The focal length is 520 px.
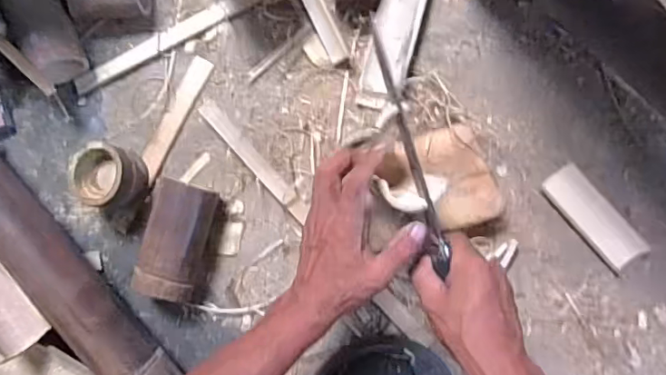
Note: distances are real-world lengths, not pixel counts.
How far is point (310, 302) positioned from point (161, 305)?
254 millimetres

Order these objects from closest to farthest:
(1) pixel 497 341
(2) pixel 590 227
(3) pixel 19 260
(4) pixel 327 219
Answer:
(1) pixel 497 341 → (4) pixel 327 219 → (3) pixel 19 260 → (2) pixel 590 227

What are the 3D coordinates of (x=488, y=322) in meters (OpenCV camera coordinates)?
(0.124, 0.109, 0.437)

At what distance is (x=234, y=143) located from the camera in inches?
25.09

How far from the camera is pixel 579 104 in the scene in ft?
2.063

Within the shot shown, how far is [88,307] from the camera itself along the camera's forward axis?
54.6 centimetres

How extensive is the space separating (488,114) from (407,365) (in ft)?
1.005

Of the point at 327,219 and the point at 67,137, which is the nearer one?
the point at 327,219

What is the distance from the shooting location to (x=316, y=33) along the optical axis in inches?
25.31

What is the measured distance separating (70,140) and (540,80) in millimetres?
592

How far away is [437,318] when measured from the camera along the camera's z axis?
452mm

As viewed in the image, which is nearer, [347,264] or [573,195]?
[347,264]

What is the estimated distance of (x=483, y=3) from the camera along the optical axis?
0.639 meters

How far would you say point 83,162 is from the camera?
599mm

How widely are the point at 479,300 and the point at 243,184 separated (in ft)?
1.053

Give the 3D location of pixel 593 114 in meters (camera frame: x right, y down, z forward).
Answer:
(0.296, -0.084, 0.627)

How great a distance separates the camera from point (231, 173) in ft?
2.111

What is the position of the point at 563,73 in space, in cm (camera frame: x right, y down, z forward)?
(26.4, -13.4, 63.0)

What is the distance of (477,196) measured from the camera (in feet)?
1.973

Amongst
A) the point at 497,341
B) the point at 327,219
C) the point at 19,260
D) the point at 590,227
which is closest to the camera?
the point at 497,341

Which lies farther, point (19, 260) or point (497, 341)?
point (19, 260)

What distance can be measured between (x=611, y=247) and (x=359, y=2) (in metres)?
0.403

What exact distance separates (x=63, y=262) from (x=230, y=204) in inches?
7.95
